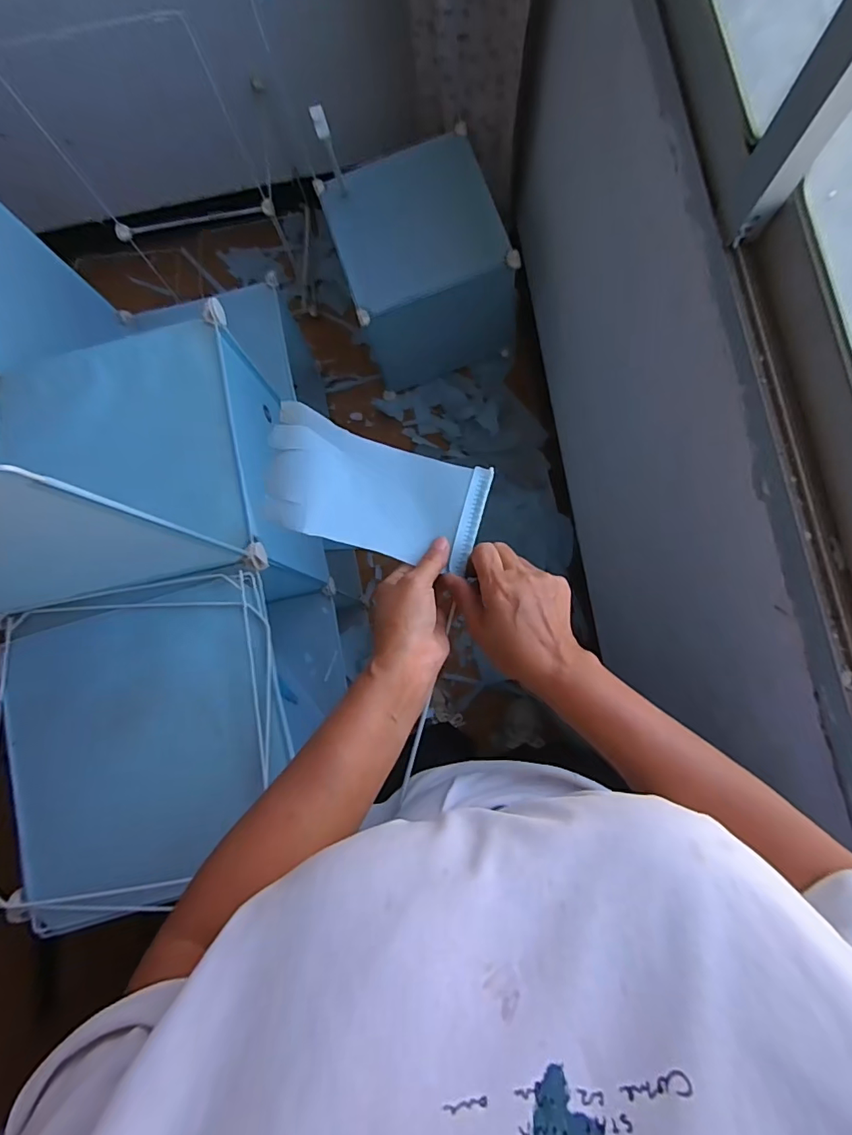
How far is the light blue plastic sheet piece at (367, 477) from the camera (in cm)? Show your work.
Endpoints: (270, 458), (479, 528)
Real span ≈ 18.2 cm
Apparent span = sqrt((479 - 270)^2 + (528 - 458)^2) = 220 px
Focal length ≈ 490 px
Depth = focal length * real span / apparent span = 490 * 18.2 / 220 = 40.5 cm
